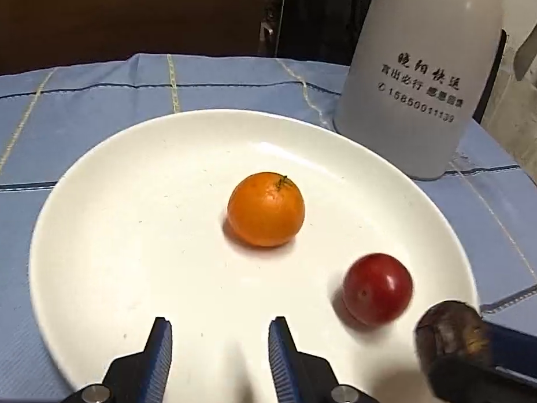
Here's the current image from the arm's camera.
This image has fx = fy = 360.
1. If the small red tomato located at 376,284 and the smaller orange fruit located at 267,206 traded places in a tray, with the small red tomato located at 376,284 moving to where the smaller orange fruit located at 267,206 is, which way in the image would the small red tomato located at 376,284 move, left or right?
left
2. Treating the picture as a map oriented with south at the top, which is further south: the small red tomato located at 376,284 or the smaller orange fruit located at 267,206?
the smaller orange fruit
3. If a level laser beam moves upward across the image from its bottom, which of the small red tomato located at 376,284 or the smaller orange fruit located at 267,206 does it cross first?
the small red tomato
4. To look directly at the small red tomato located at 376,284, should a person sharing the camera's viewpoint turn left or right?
right
